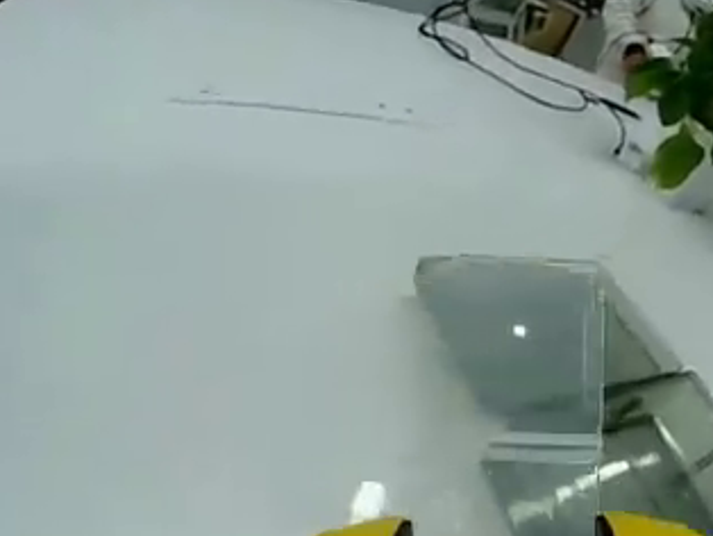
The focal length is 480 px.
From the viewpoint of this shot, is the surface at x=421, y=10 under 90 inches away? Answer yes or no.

Yes

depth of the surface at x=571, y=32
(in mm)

3946

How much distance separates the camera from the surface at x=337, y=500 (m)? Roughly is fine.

0.20

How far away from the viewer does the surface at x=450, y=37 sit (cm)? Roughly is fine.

89

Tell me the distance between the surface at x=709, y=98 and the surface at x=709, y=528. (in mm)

565

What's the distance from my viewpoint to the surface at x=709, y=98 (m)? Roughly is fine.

0.50

